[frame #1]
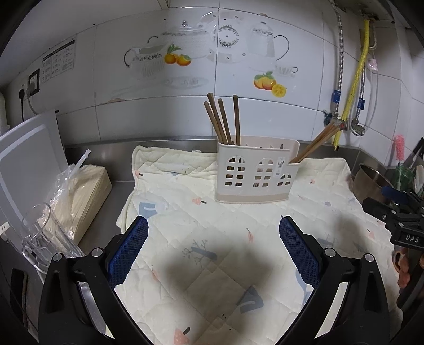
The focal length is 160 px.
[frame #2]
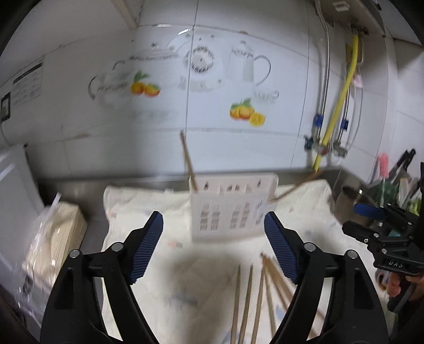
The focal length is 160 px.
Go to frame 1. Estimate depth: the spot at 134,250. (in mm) 82mm
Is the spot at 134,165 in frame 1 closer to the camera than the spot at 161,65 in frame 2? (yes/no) no
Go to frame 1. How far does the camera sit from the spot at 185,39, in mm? 289mm
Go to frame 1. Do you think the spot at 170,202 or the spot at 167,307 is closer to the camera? the spot at 167,307
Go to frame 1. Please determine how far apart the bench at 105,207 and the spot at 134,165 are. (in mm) 133mm
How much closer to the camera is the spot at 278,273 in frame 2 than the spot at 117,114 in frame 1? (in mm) 93mm
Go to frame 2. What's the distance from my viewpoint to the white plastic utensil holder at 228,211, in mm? 305mm
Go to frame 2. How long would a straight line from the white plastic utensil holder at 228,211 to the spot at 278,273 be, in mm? 172mm
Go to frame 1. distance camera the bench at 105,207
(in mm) 334mm
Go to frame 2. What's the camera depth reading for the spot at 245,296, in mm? 230mm
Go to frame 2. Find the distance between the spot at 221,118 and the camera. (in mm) 364mm
